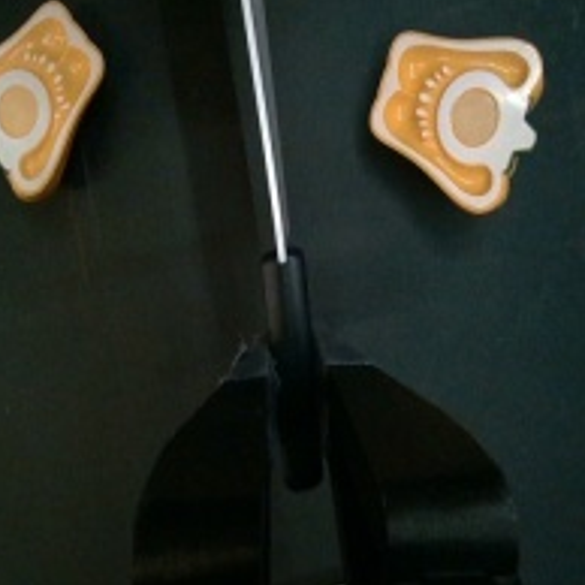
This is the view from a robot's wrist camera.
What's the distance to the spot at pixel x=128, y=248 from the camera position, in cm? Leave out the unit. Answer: 21.3
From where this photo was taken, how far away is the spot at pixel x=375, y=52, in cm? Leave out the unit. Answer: 20.2
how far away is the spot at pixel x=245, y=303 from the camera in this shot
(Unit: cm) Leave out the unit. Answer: 21.2
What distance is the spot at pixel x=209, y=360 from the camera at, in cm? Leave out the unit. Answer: 21.5
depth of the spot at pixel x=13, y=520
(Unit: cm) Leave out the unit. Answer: 22.6
